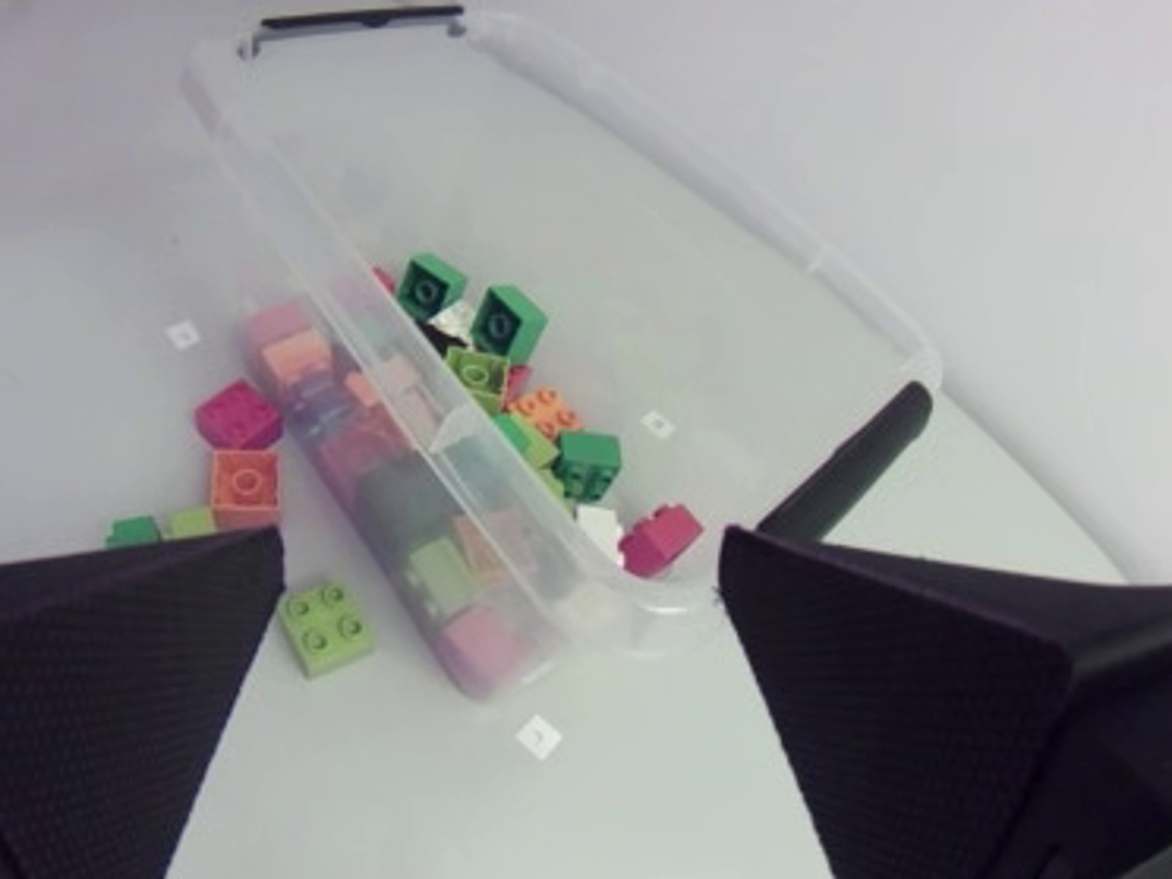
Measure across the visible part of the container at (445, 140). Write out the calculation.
True span ~ 23.2 cm
Edge pixels: (329, 485), (656, 114)
Span in the image = sqrt((656 - 329)**2 + (485 - 114)**2) = 495 px
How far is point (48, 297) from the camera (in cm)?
36.7
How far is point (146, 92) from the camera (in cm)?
53.8
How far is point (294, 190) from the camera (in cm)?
21.4
